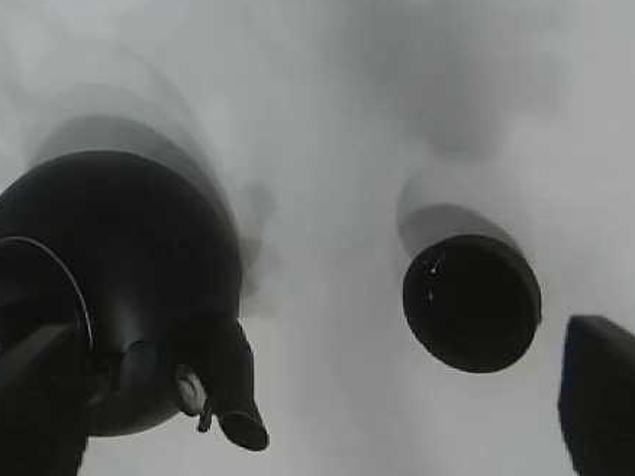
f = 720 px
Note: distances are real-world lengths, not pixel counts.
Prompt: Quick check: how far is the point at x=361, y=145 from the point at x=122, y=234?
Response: 0.115 m.

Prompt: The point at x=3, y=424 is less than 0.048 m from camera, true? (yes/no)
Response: No.

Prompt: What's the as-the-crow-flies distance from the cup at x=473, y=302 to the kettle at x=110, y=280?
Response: 0.152 m.

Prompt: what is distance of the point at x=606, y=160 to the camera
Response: 0.287 m.

